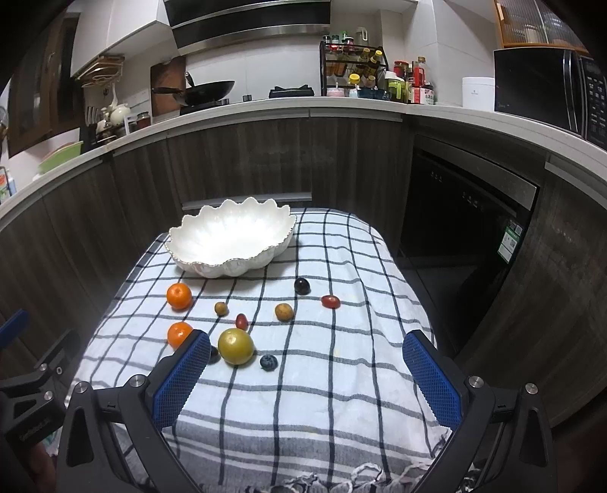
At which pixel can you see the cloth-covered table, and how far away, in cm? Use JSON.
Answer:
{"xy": [342, 379], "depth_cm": 25.6}

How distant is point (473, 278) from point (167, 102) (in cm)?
176.3

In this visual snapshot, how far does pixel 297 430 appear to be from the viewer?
20.4cm

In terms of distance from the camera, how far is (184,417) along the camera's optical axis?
8.13 inches

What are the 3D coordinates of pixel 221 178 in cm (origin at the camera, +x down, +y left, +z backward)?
(-33.7, 34.6, -86.8)

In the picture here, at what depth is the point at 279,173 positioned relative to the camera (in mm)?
868

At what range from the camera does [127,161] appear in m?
0.770

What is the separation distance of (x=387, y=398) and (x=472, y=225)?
48.4 cm

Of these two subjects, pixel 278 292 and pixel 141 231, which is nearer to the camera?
pixel 278 292

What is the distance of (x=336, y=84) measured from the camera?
0.867 meters

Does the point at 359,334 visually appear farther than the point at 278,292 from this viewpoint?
No

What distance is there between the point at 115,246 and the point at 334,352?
1158 mm

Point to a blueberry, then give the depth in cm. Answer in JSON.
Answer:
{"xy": [268, 362], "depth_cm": 26.9}

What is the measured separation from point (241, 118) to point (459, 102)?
89.7cm

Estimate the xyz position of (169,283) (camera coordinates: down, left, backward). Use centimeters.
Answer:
(4.5, 27.8, -41.6)

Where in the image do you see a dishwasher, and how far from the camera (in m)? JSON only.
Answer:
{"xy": [467, 212], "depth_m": 0.494}

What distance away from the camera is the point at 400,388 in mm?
224

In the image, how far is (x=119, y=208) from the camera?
2.907 ft

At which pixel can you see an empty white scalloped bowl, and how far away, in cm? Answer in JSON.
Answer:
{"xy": [231, 237], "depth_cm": 54.8}

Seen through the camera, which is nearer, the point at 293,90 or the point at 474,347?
the point at 474,347

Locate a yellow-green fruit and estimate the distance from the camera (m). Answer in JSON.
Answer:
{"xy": [236, 346], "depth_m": 0.264}

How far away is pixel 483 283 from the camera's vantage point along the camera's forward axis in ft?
1.465
